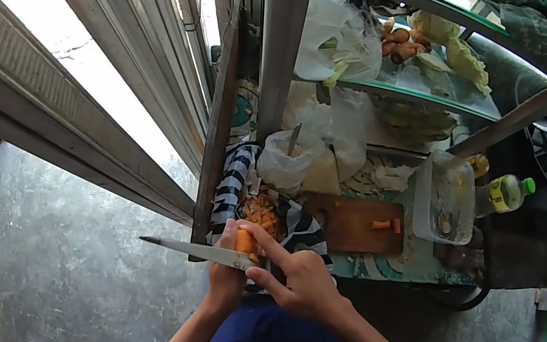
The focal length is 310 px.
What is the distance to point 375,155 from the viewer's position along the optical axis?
0.670 meters

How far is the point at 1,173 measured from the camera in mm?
1290

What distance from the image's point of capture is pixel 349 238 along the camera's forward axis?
61.0cm

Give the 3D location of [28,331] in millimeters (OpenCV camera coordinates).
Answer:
(-1309, 837, 1075)

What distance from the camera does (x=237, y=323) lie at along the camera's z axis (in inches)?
16.84

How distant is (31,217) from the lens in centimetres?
123.1

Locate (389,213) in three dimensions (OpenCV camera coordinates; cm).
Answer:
(25.0, 8.3, 61.7)

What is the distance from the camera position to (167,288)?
4.022 feet

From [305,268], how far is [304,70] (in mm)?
267

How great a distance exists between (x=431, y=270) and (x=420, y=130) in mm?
315

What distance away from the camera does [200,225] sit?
456 mm

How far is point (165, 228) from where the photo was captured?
51.02 inches

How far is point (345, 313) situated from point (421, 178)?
1.460 feet

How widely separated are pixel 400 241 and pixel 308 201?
0.226m

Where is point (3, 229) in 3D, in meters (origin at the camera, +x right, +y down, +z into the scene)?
(-1.489, 0.270, 1.180)

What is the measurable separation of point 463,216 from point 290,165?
0.446 meters

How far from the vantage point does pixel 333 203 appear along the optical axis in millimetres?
623
